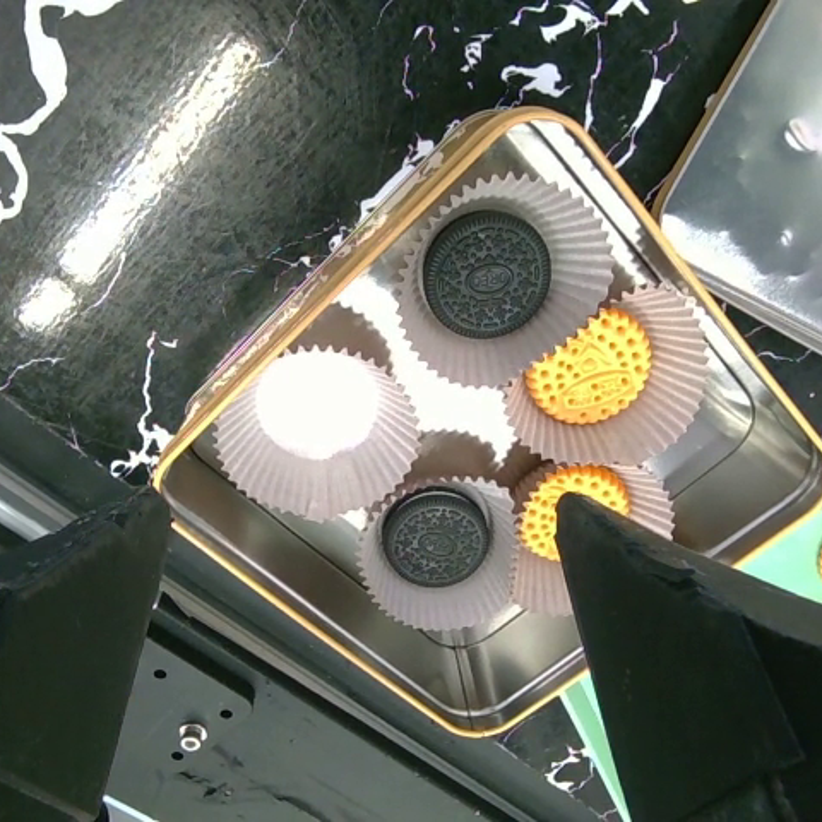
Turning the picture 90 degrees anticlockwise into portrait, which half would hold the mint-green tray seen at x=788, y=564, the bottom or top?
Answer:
top
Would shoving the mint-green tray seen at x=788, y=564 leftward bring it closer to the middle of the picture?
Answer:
yes
